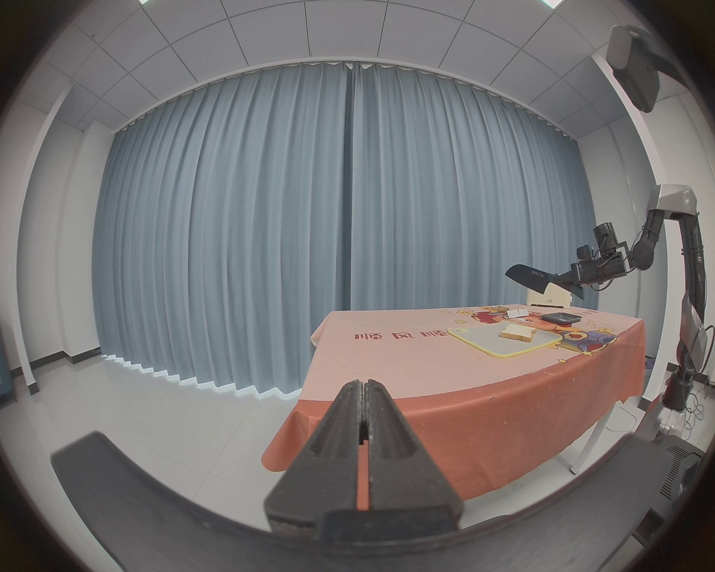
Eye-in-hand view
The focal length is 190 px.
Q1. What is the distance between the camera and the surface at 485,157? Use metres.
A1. 1.266 metres

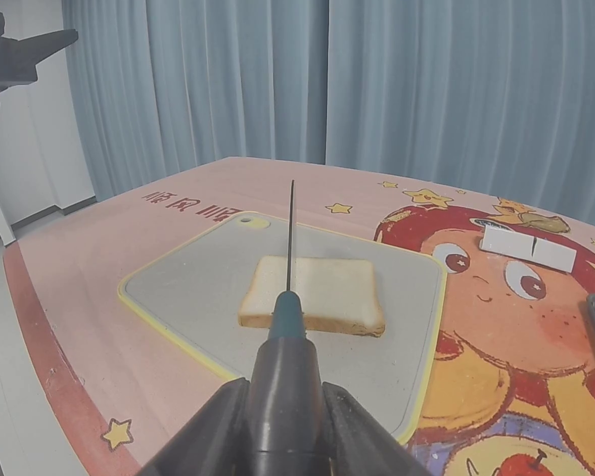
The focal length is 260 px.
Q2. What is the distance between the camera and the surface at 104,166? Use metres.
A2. 2.297 metres

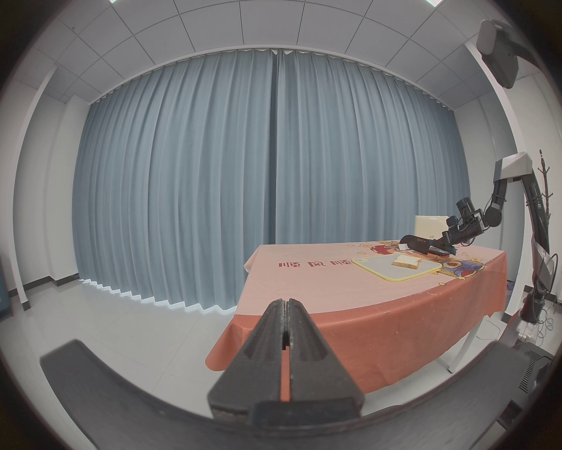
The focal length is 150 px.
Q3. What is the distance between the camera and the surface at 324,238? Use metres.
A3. 1.289 metres

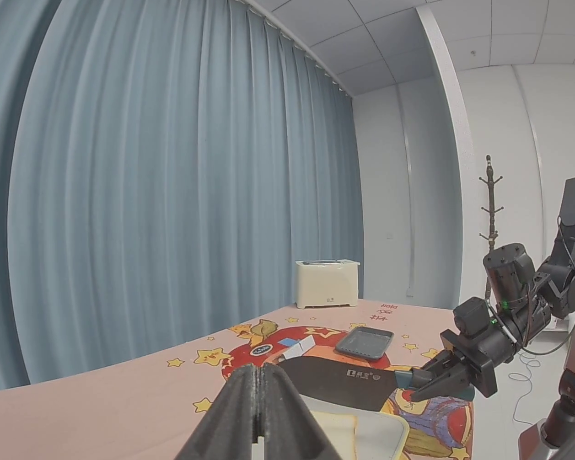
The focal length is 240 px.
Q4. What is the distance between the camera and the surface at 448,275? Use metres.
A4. 2.448 metres

